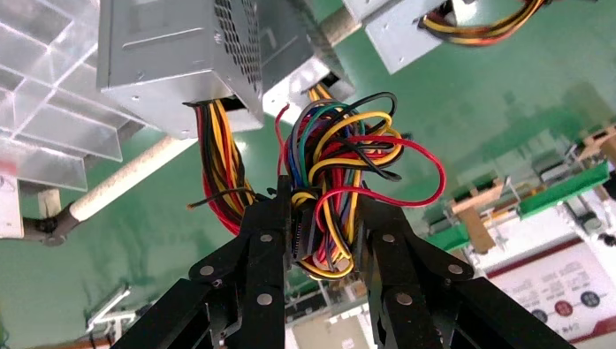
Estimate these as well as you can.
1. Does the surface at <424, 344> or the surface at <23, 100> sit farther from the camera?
surface at <23, 100>
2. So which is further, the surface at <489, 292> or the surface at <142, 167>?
surface at <142, 167>
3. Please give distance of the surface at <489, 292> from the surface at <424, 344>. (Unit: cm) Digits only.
2.7
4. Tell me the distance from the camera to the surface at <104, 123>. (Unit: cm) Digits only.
45.9
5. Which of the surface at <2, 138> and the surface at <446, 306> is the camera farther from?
surface at <2, 138>
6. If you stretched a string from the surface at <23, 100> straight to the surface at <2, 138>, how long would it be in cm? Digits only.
5.6
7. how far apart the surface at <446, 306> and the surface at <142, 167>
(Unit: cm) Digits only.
42.8
